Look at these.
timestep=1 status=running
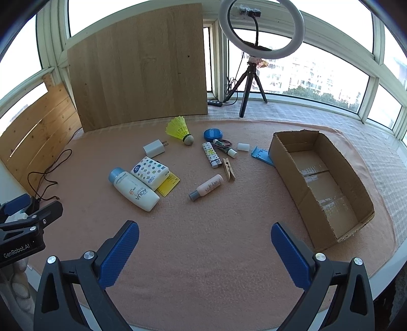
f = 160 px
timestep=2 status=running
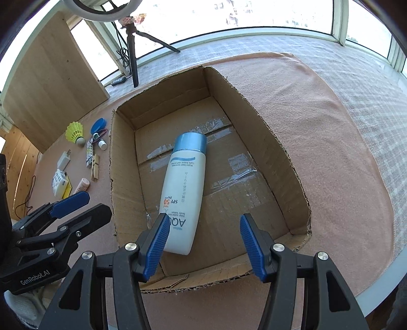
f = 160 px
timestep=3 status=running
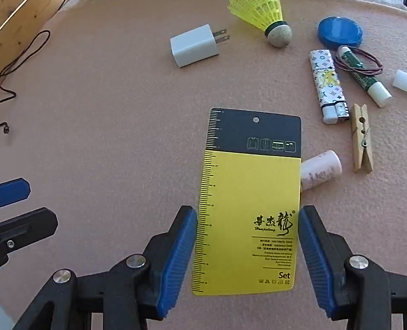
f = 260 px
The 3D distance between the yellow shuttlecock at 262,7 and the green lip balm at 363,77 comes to thirteen centimetres.
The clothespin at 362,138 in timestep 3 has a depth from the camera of seventeen centimetres.
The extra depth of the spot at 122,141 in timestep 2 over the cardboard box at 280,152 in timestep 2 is eight centimetres.
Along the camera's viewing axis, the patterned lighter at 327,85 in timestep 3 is twenty centimetres out.
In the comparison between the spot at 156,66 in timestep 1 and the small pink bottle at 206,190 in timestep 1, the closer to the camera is the small pink bottle at 206,190 in timestep 1.
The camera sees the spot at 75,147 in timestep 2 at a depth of thirty-four centimetres.
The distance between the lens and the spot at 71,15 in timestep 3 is forty-five centimetres.
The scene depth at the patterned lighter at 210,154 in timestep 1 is thirty-six centimetres.
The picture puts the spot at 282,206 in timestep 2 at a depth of fifteen centimetres.
